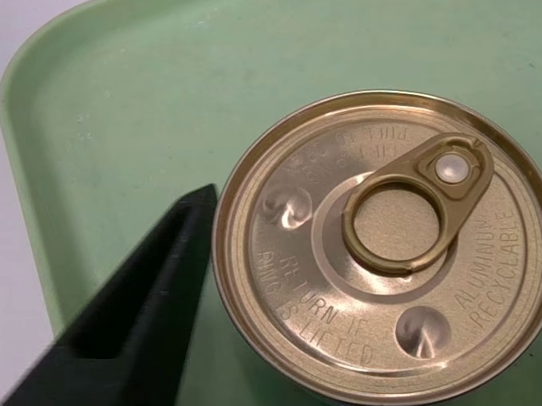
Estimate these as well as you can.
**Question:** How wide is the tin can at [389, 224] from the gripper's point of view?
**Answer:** 2.6 inches

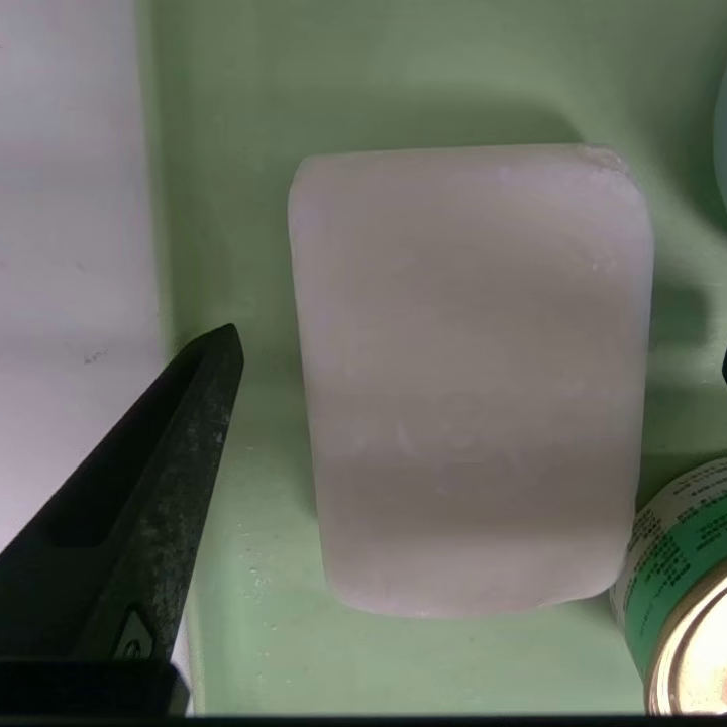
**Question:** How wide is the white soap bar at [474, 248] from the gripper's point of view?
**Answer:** 2.3 inches

